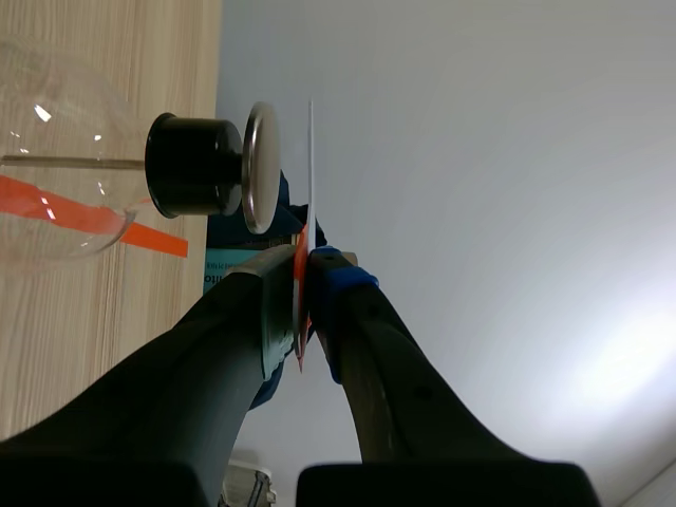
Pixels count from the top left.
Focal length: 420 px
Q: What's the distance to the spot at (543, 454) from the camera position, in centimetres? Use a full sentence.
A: The camera is separated from the spot at (543, 454) by 199.7 centimetres.
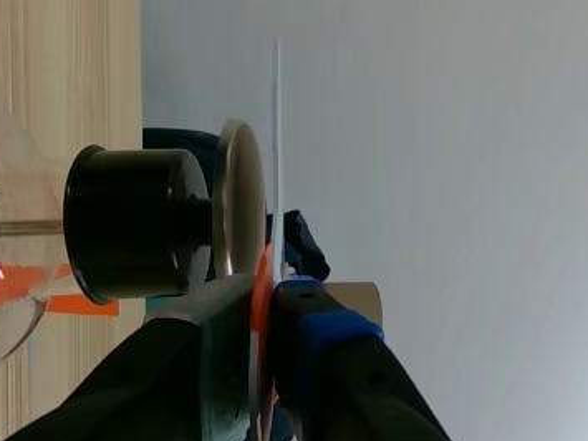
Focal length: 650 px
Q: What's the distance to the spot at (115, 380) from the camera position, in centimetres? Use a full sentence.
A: The camera is separated from the spot at (115, 380) by 8.6 centimetres.
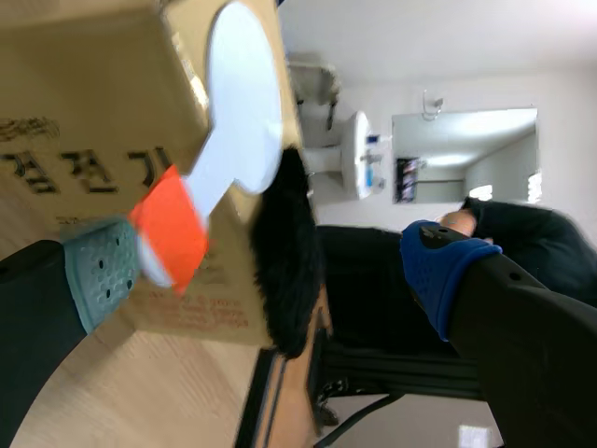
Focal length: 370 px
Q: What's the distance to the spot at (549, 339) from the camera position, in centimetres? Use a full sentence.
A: The camera is separated from the spot at (549, 339) by 6.7 centimetres.
